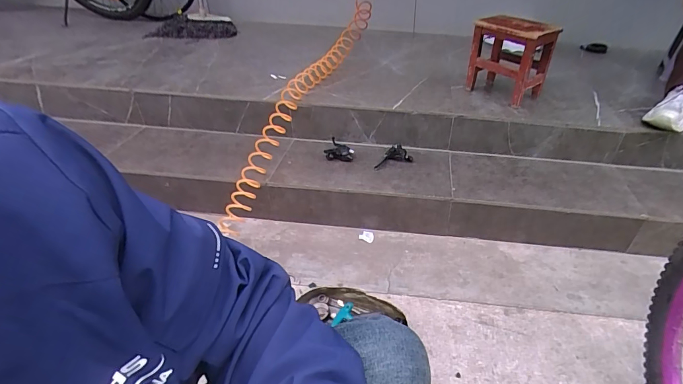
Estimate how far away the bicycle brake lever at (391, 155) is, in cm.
128.6
